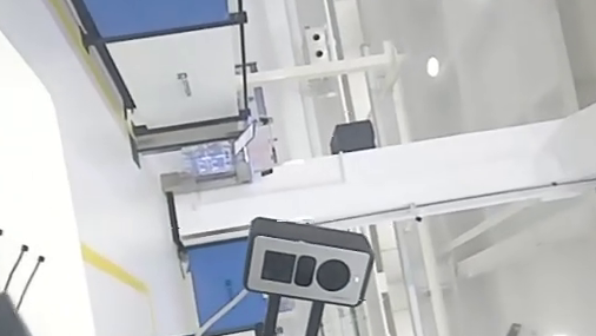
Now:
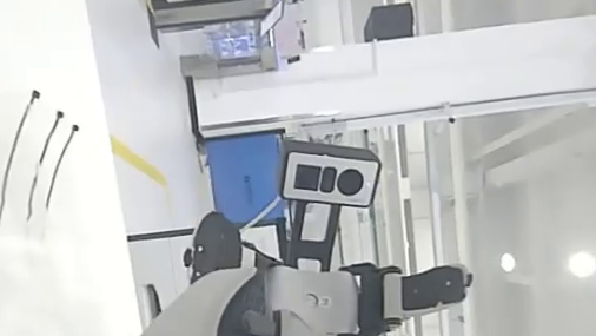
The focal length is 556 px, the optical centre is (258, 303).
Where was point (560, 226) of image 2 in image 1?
[534, 311]
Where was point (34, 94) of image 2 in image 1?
out of view
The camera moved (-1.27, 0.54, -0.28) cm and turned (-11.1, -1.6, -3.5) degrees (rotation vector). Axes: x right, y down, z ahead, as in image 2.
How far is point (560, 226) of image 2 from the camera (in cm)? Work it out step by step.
In image 1: (534, 311)
Lens distortion: small
With the camera's turn undone = (534, 311) rotated by (11.1, 1.6, 3.5) degrees = (560, 220)
Disparity in y = 220 − 226 = -6 px, too small to triangulate
Depth ≈ 365.7 cm
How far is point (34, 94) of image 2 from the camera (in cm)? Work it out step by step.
In image 1: out of view, so can't triangulate
Depth ≈ 52.1 cm
